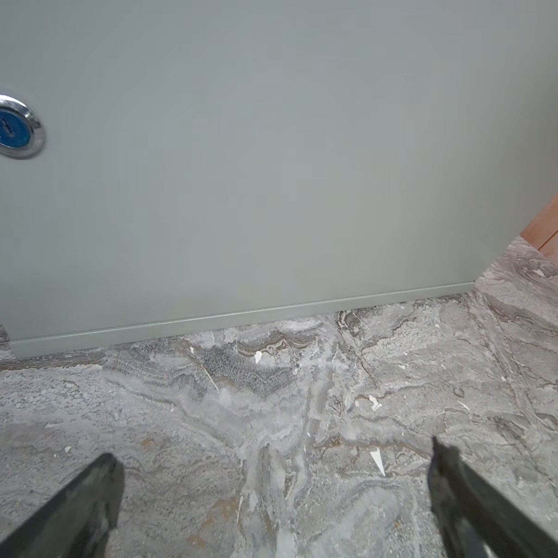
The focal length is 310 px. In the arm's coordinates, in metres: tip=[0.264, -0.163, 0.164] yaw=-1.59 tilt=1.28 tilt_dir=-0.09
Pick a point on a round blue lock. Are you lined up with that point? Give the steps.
Round blue lock: at (4, 124)
Spot straight below the gripper: (216, 557)
Gap right in the picture ≈ -0.127 m
Gap up in the picture ≈ 0.118 m
Picture right, in the arm's axes = (cos(yaw), sin(yaw)) = (cos(-1.59), sin(-1.59)) = (-0.019, -1.000)
Picture up, in the arm's axes = (-sin(yaw), cos(yaw)) = (1.000, -0.019)
Move = gap right × picture right + gap up × picture up = -0.127 × (-0.019, -1.000) + 0.118 × (1.000, -0.019) = (0.120, 0.125) m
Target = tip + move = (0.264, -0.163) + (0.120, 0.125) = (0.384, -0.038) m
Distance to move = √(0.120² + 0.125²) = 0.173 m
Lined up (within 0.02 m)? 0.173 ≥ 0.02, so no
